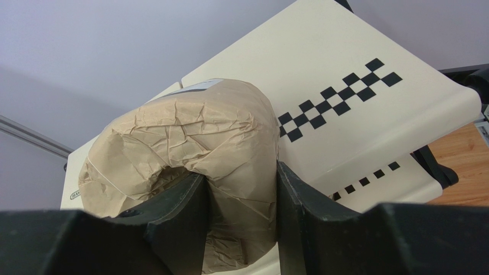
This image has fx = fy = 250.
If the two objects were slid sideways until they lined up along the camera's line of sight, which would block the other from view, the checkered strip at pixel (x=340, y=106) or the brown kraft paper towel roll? The brown kraft paper towel roll.
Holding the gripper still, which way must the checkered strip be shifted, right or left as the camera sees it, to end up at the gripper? Left.
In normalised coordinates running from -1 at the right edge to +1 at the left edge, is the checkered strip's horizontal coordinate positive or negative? Negative.
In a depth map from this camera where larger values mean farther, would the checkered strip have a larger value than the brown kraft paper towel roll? Yes.
